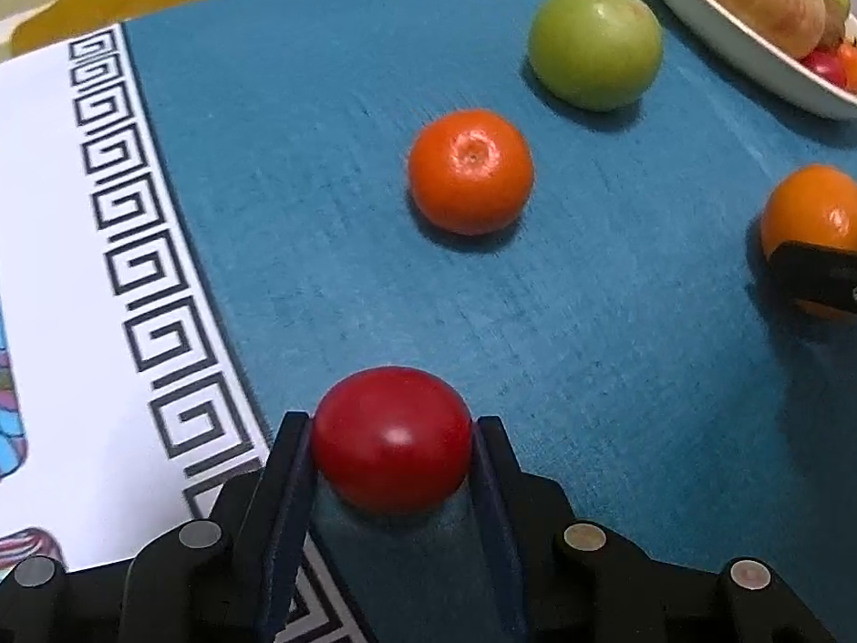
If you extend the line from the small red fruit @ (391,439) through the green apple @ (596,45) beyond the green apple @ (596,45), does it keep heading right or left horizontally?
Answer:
right
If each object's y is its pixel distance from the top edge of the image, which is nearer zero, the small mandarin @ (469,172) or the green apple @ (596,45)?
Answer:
the green apple
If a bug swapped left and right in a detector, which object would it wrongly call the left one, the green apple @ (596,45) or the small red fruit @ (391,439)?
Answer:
the green apple
